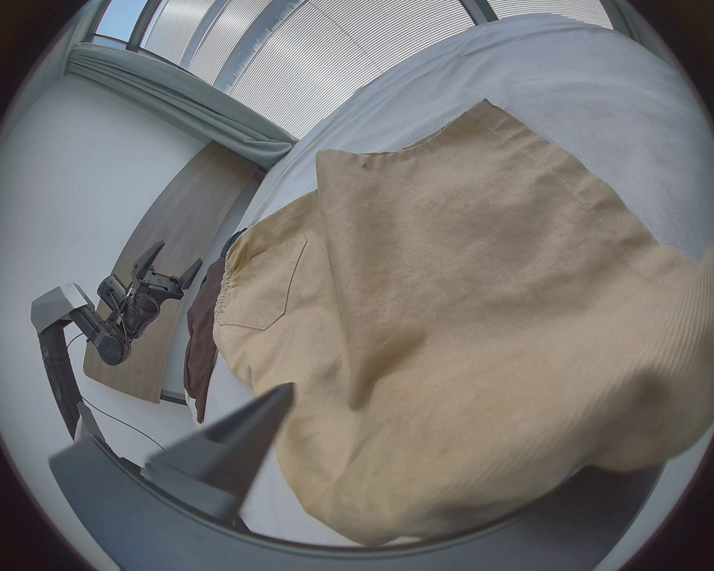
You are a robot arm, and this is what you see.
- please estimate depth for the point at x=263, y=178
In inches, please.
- The depth is 45.6 in.
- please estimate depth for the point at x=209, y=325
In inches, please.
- The depth is 14.7 in.
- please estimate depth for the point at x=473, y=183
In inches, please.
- The depth is 4.0 in.
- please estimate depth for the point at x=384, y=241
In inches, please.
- The depth is 4.8 in.
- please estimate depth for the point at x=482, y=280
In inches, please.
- The depth is 3.3 in.
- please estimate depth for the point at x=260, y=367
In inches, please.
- The depth is 5.5 in.
